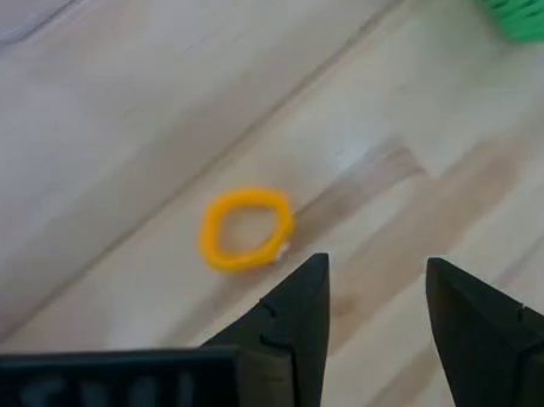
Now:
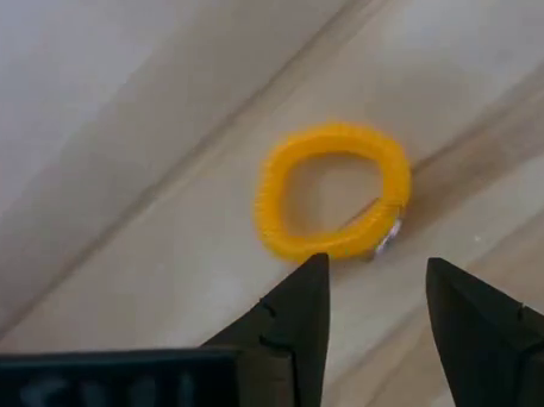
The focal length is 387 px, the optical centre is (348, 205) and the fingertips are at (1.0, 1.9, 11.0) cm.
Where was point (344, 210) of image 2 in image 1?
[254, 239]
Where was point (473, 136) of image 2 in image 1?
[328, 194]
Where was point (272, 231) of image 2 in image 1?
[211, 252]
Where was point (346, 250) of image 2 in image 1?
[257, 261]
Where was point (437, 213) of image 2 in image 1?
[311, 238]
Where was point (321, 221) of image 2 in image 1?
[240, 246]
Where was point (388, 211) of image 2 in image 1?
[283, 237]
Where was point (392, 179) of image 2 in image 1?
[285, 218]
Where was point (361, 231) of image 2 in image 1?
[265, 249]
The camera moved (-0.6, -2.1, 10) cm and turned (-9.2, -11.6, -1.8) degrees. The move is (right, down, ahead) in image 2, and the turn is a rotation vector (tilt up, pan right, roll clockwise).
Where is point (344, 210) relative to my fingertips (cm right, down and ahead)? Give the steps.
Same point in image 1: (254, 239)
Lens distortion: small
Corrected for the turn = (254, 239) rotated by (9.2, 11.6, 1.8) degrees = (334, 175)
Parallax in y = 175 - 210 = -35 px
Pixels from centre = 175 - 205 = -30 px
Depth = (focal length * move down - pixels from centre * move ahead) / parallax = (387 * (-2.1) - (-30) * 10) / (-35) = (-812.7 - (-300)) / (-35) = -512.7 / (-35) = 14.6 cm
Right of the camera = (x - centre x) * depth / focal length = (344 - 348) * 14.6 / 387 = -0.2 cm
Down from the camera = (y - centre y) * depth / focal length = (210 - 205) * 14.6 / 387 = 0.2 cm
Offset = (right, down, depth) - fingertips = (-0.2, 0.2, 14.6) - (1.0, 1.9, 11.0) = (-1.2, -1.7, 3.6) cm
If I closed now, would that point be between the fingertips? no
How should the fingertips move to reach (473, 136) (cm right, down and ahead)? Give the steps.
Same point in image 1: (328, 194)
Lens distortion: small
Corrected for the turn = (328, 194) rotated by (9.2, 11.6, 1.8) degrees = (409, 131)
Parallax in x = 409 - 473 = -64 px
Pixels from centre = 409 - 348 = 61 px
Depth = (focal length * move right - pixels from centre * move ahead) / parallax = (387 * (-0.6) - 61 * 10) / (-64) = (-232.2 - 610) / (-64) = -842.2 / (-64) = 13.2 cm
Right of the camera = (x - centre x) * depth / focal length = (473 - 348) * 13.2 / 387 = 4.3 cm
Down from the camera = (y - centre y) * depth / focal length = (136 - 205) * 13.2 / 387 = -2.4 cm
Offset = (right, down, depth) - fingertips = (4.3, -2.4, 13.2) - (1.0, 1.9, 11.0) = (3.3, -4.3, 2.2) cm
If I closed now, would that point be between the fingertips? no
